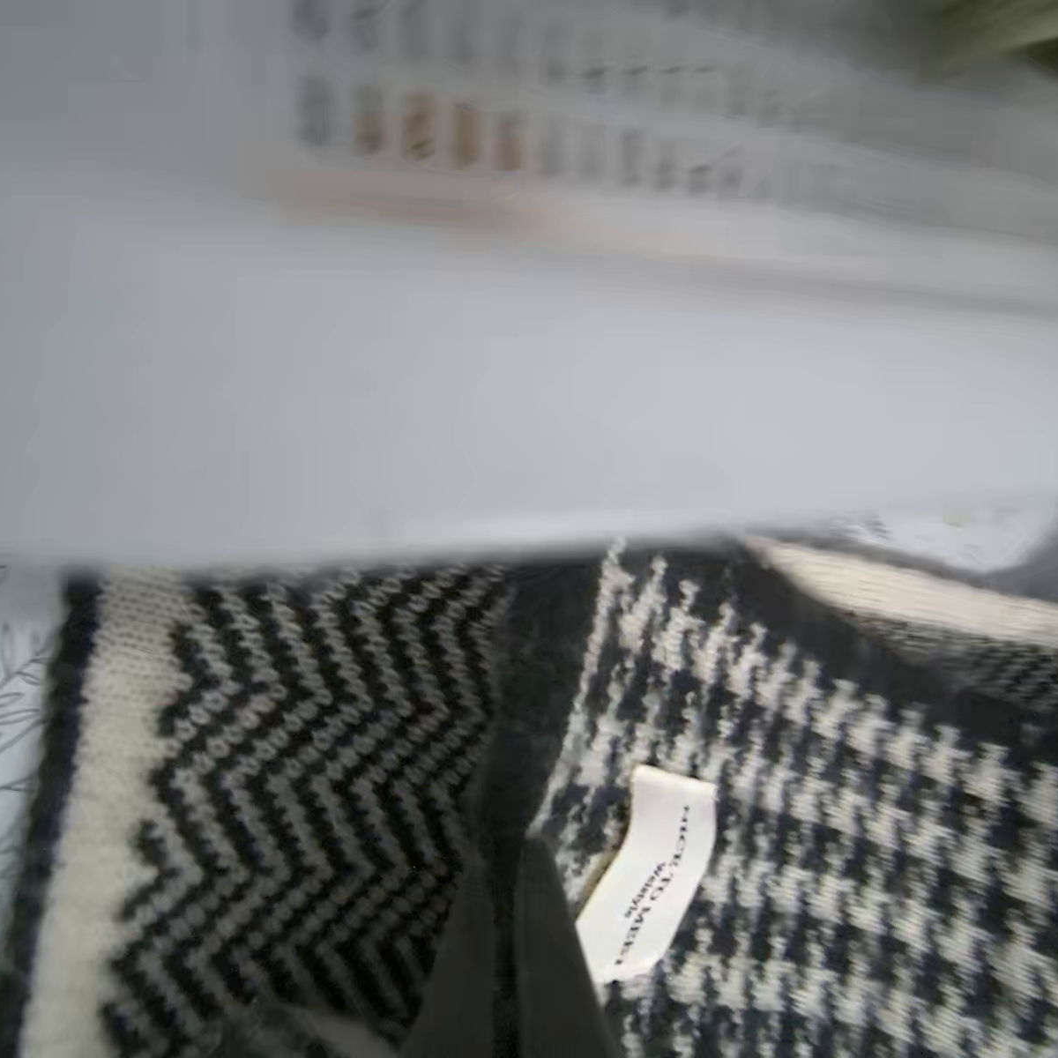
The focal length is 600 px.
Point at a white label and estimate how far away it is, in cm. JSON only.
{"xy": [647, 881], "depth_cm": 14.5}
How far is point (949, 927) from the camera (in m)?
0.15
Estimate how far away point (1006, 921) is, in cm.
15.1
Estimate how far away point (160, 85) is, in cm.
10.5
